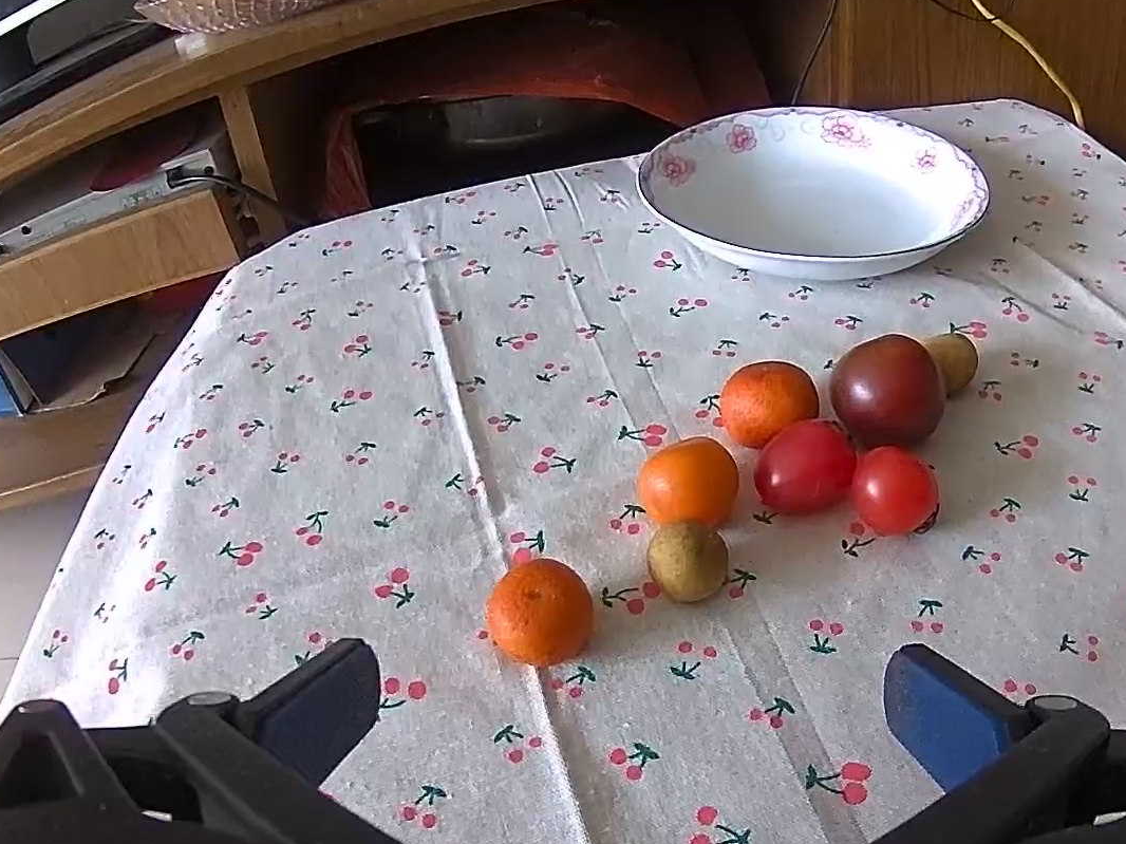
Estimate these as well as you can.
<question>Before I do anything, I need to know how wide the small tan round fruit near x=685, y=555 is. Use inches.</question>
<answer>0.9 in</answer>
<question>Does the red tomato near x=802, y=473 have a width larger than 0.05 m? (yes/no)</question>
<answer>no</answer>
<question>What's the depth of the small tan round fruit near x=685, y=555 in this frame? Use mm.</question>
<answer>219 mm</answer>
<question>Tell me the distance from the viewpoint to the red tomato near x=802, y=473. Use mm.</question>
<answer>244 mm</answer>
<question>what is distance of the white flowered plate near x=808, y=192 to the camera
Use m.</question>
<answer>0.404 m</answer>
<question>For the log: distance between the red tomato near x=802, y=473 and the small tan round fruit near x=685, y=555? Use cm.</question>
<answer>5.1 cm</answer>
